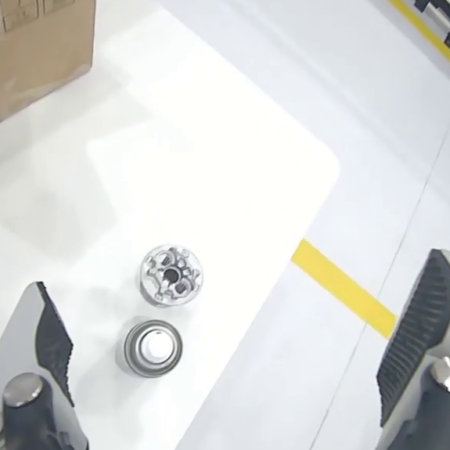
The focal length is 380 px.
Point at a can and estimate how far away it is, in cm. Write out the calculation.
Location: (152, 349)
Endpoints: (123, 348), (182, 348)
Span in the image = 182 - 123 = 59 px
True span ≈ 4.5 cm
Distance from the camera = focal length · true span / span in the image = 380 · 4.5 / 59 = 29.0 cm
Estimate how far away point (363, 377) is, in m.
1.139
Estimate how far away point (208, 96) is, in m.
0.474
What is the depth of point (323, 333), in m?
1.132
